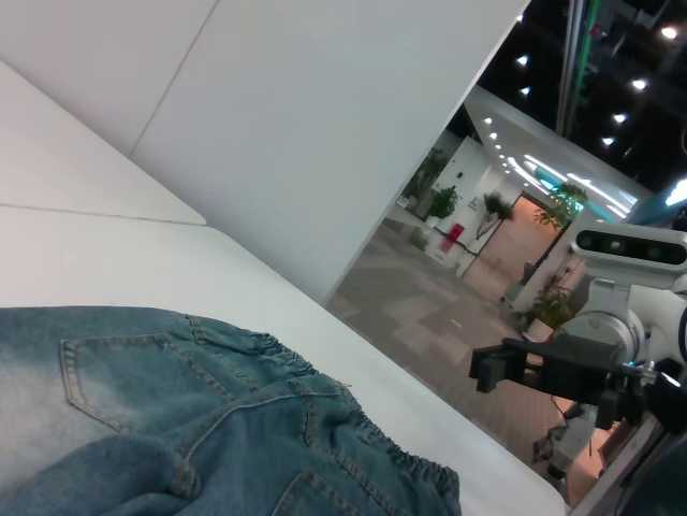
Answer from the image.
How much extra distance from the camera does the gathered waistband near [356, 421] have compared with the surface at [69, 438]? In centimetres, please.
about 20.2 cm
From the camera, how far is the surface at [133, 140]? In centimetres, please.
about 103.5 cm
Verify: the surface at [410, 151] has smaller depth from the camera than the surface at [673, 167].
yes
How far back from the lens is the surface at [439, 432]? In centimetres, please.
about 72.4 cm
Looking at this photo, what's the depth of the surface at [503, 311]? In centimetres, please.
about 575.3 cm
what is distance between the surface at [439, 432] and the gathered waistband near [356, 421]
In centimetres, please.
about 19.9 cm
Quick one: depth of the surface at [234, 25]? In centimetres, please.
about 98.8 cm
